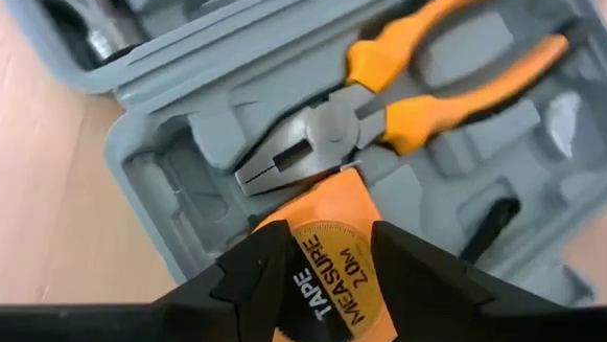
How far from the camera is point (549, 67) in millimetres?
130

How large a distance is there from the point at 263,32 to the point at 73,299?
108 millimetres

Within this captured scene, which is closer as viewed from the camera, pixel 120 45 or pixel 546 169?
pixel 120 45

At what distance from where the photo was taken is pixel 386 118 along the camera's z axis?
11.3cm

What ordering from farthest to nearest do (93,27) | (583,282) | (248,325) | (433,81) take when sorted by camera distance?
(583,282), (433,81), (93,27), (248,325)

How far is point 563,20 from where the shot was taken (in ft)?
0.454

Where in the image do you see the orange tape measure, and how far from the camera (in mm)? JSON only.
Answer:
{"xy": [331, 269], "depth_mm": 95}

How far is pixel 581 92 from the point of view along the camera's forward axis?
141mm

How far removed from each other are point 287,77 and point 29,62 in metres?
0.087

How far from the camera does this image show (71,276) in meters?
0.111

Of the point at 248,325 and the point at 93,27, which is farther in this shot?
the point at 93,27

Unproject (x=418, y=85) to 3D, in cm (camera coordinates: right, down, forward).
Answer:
(4.2, -3.2, 12.5)

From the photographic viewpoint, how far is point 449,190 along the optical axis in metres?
0.131

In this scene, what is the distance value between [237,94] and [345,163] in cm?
4.0

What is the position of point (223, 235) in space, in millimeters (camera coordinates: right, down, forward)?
(-26, 21, 109)

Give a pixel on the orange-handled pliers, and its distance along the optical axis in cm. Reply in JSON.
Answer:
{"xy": [411, 120], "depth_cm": 11.4}

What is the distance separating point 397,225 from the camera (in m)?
0.112

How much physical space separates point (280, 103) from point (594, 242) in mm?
157

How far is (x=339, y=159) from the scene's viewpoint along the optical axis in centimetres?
10.8
